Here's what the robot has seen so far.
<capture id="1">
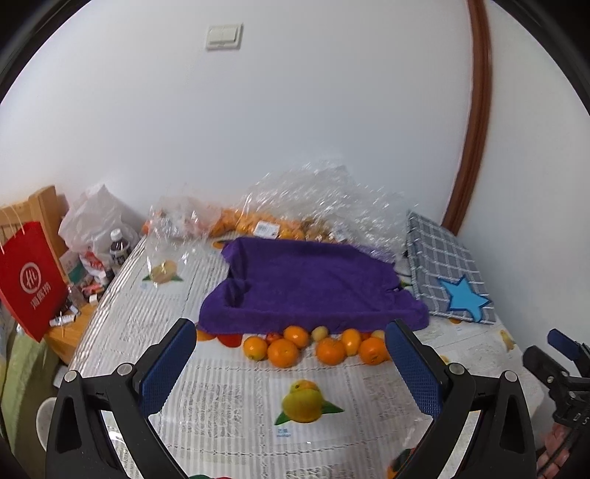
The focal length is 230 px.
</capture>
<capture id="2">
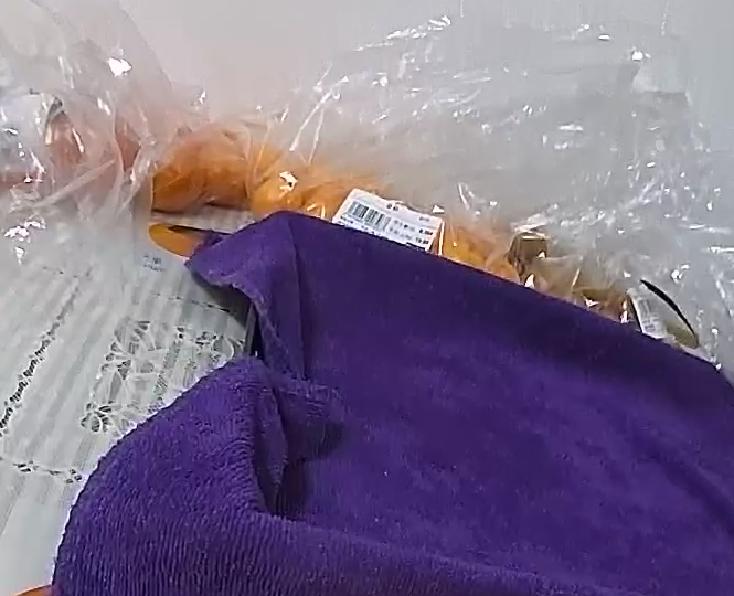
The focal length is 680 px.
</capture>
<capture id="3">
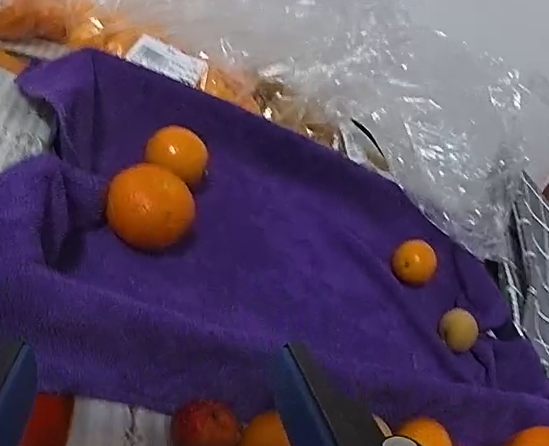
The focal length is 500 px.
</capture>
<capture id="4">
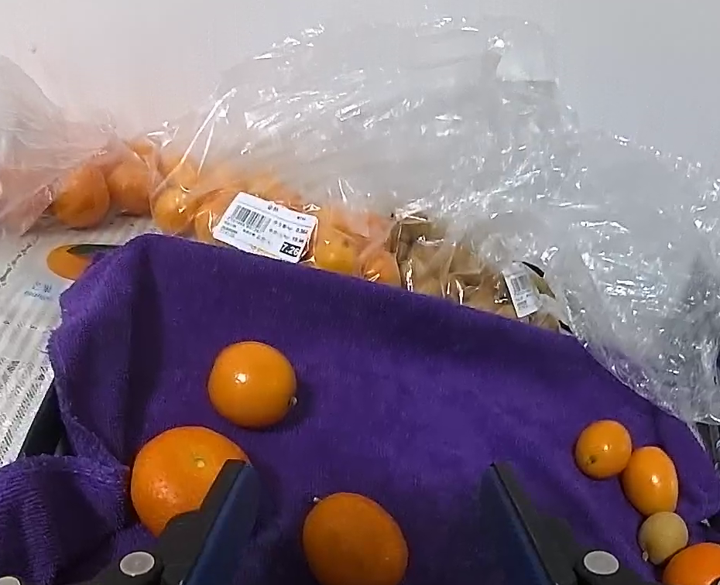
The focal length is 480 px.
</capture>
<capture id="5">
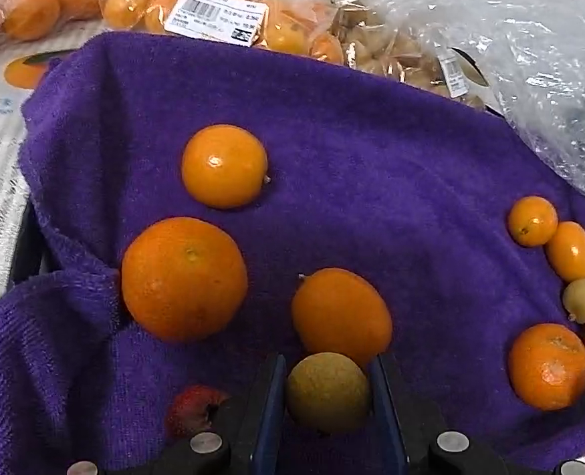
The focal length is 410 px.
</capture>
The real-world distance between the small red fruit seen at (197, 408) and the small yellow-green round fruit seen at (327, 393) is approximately 3.6 centimeters.
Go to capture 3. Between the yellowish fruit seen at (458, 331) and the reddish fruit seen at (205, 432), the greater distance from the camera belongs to the yellowish fruit.
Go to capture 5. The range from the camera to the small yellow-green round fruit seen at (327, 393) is 10.6 centimeters.
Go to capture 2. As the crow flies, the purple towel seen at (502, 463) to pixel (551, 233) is 21.8 centimeters.
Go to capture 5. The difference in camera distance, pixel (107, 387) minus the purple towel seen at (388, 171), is -10.8 centimeters.
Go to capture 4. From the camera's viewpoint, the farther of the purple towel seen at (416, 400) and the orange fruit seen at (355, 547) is the purple towel.
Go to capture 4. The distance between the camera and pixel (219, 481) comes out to 10.2 centimeters.
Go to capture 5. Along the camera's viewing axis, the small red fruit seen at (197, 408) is 10.4 centimeters out.
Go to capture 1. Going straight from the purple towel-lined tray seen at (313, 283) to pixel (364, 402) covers 24.1 centimeters.
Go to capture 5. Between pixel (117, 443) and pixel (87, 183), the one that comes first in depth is pixel (117, 443).
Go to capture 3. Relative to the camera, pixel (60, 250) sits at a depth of 18.4 centimeters.
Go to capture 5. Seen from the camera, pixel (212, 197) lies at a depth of 15.8 centimeters.
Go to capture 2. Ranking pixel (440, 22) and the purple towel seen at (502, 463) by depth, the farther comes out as pixel (440, 22).
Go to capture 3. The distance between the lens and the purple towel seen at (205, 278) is 23.2 centimeters.
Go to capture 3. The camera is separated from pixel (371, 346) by 26.9 centimeters.
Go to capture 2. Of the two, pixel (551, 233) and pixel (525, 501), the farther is pixel (551, 233).
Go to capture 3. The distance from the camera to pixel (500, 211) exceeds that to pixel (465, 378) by 14.6 centimeters.
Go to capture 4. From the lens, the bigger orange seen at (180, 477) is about 12.5 centimeters away.
